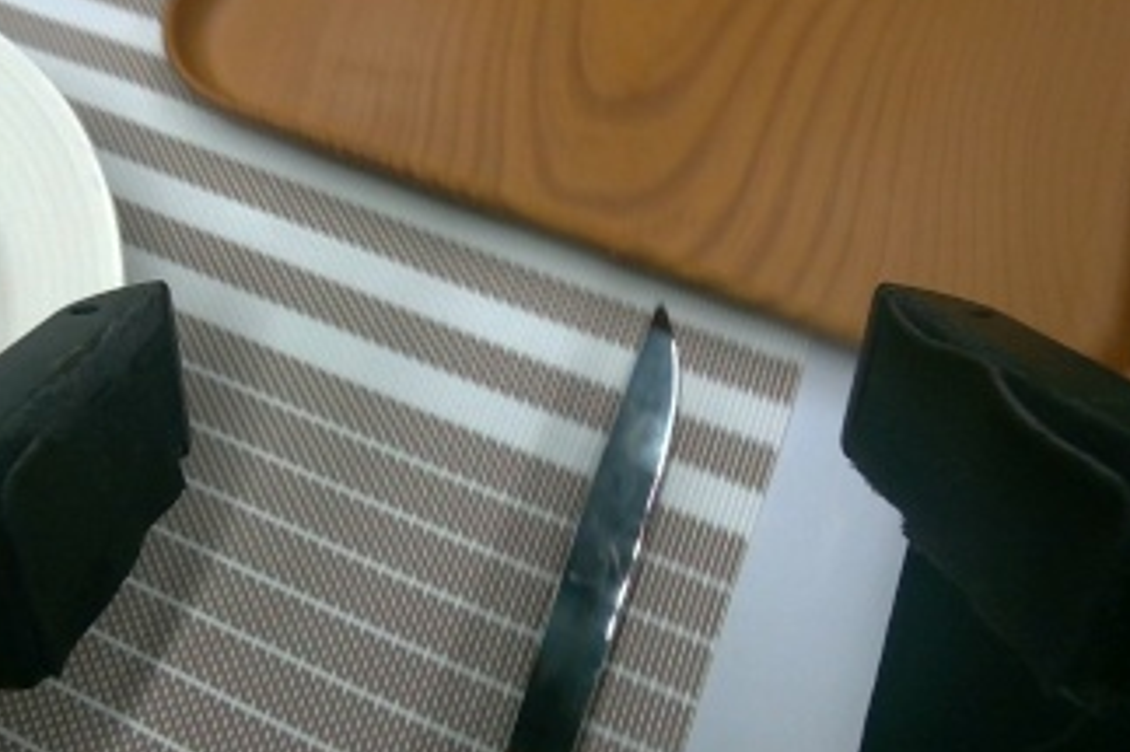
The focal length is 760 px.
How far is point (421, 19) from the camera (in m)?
0.22
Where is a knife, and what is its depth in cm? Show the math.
Pixel: (603, 557)
Endpoints: (575, 531), (638, 551)
Size in the image = √((638 - 575)² + (551 - 531)²) = 66 px
True size ≈ 1.4 cm
Distance = focal length · true size / size in the image = 760 · 1.4 / 66 = 16.1 cm
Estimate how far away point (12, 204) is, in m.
0.17
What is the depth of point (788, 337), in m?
0.18
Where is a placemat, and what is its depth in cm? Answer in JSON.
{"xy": [421, 505], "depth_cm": 17.2}
